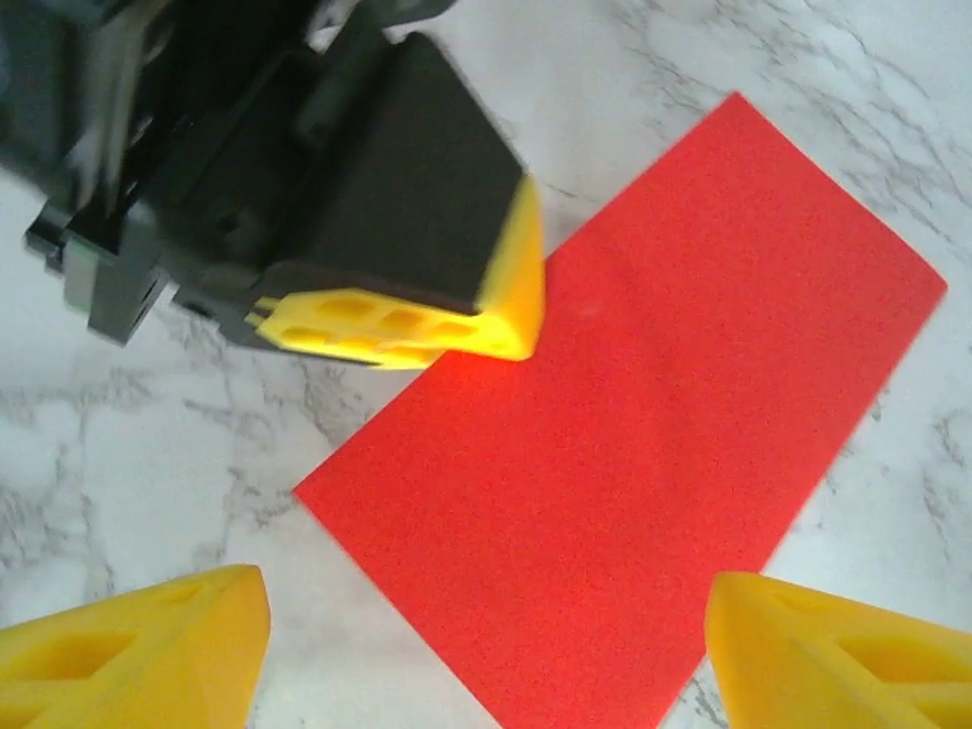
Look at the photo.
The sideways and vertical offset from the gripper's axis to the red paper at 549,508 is 15 mm to the right and 25 mm down.
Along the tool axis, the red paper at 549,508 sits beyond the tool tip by 56 mm.
